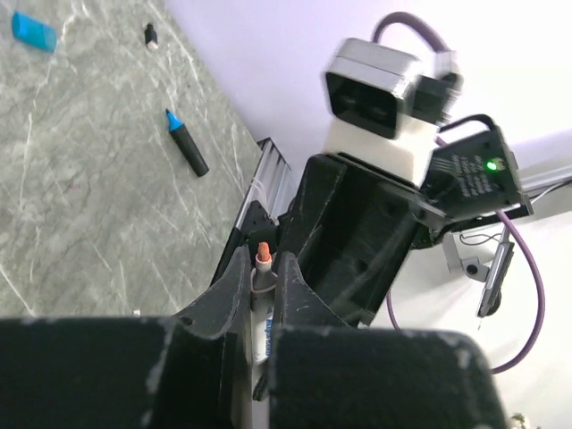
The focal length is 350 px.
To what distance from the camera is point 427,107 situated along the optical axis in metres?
0.168

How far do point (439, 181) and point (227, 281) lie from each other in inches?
7.32

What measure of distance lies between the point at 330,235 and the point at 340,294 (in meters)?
0.033

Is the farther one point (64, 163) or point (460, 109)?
point (460, 109)

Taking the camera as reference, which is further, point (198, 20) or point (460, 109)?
point (460, 109)

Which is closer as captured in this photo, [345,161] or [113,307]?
[345,161]

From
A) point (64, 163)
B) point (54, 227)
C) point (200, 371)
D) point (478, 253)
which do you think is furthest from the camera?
point (478, 253)

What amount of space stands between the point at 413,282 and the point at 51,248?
3.400 ft

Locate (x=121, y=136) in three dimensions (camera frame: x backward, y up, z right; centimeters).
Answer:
(-39.5, 9.1, -18.6)

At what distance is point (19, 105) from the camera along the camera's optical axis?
30.4 centimetres

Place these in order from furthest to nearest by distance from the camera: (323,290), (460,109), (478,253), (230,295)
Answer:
1. (478,253)
2. (460,109)
3. (323,290)
4. (230,295)

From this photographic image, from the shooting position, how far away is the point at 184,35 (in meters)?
0.573

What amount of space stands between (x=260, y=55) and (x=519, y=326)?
104.7 cm

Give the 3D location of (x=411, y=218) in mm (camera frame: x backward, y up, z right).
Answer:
(-176, -1, 64)

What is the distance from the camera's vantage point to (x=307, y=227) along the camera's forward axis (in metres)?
0.189

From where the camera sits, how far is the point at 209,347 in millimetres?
44

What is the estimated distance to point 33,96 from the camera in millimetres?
317

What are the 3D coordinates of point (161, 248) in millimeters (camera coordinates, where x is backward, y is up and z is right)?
(-398, -37, -141)

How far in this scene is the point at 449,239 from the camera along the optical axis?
2.687 ft

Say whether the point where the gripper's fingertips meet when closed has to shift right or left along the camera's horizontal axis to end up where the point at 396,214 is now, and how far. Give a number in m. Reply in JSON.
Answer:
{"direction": "right", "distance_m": 0.062}

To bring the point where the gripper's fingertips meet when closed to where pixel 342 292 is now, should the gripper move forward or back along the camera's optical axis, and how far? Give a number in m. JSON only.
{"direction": "forward", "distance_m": 0.033}

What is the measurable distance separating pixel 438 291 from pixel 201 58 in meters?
0.971

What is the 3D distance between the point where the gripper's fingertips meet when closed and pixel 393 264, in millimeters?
76

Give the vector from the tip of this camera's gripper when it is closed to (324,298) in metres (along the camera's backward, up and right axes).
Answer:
(-0.034, -0.025, 0.027)

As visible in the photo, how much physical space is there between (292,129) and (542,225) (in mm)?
596

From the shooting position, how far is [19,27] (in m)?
0.315

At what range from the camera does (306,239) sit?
188 mm
